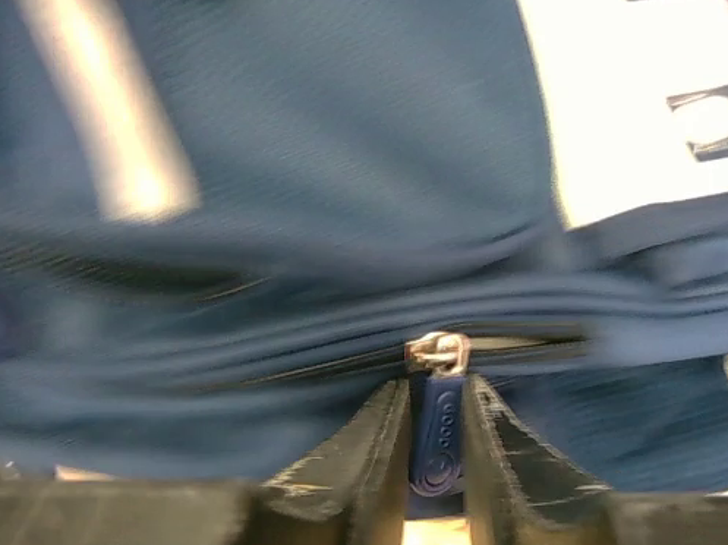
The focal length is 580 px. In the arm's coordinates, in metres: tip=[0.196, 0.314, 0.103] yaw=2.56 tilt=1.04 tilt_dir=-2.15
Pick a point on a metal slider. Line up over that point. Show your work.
Metal slider: at (438, 350)
Where the gripper would land: (434, 387)
Error right in the picture: about 0.001 m
Error up in the picture: about 0.009 m
Picture right, in the arm's axes = (cos(yaw), sin(yaw)) = (cos(2.56), sin(2.56)) = (-0.836, 0.549)
Picture up, in the arm's axes = (-sin(yaw), cos(yaw)) = (-0.549, -0.836)
Move = error right * picture right + error up * picture up = 0.001 * (-0.836, 0.549) + 0.009 * (-0.549, -0.836) = (-0.006, -0.007) m
New position = tip + move = (0.196, 0.314) + (-0.006, -0.007) = (0.190, 0.307) m
Distance to move = sqrt((-0.006)^2 + (-0.007)^2) = 0.009 m
Lined up to begin with (within 0.02 m)? 0.009 < 0.02, so yes
